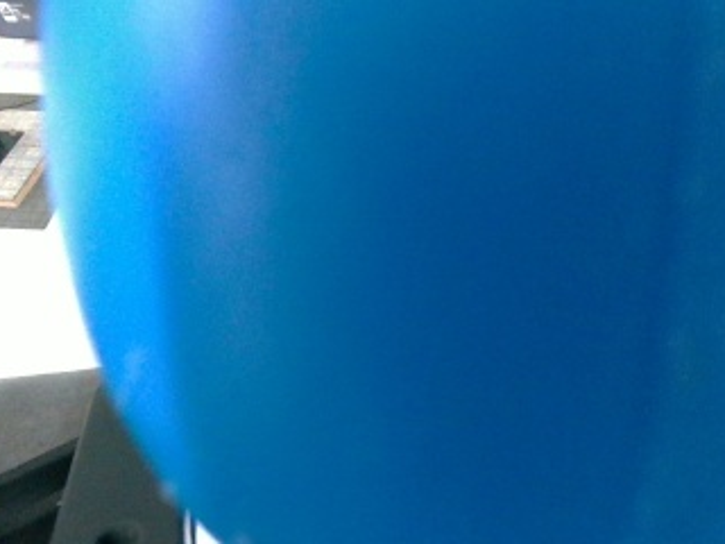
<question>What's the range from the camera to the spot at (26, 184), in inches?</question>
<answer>54.7 inches</answer>
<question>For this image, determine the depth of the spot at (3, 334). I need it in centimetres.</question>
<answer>106.7 centimetres</answer>
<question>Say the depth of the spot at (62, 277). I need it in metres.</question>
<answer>1.180 metres</answer>
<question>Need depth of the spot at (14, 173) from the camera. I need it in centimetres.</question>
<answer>142.1 centimetres</answer>
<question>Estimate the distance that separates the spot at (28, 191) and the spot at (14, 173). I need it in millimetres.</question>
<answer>111 millimetres</answer>
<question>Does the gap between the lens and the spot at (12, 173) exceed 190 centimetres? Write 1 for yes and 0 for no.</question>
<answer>0</answer>
